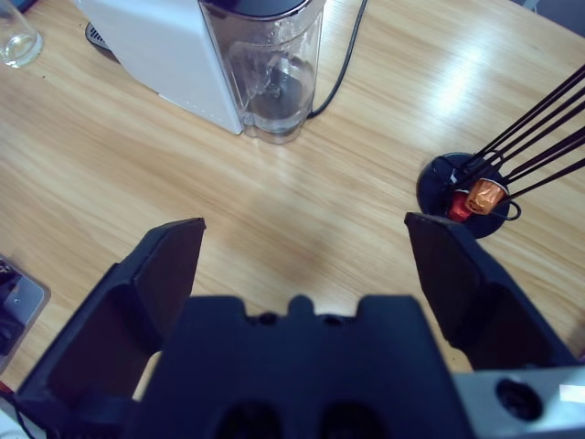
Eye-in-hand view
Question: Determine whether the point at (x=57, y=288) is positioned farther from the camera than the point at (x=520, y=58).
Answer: no

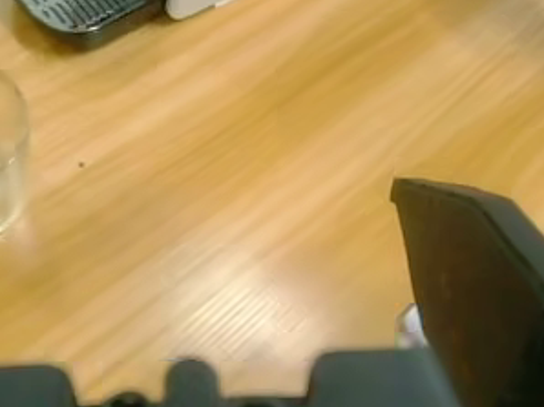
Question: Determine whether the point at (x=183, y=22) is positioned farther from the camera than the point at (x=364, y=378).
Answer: yes

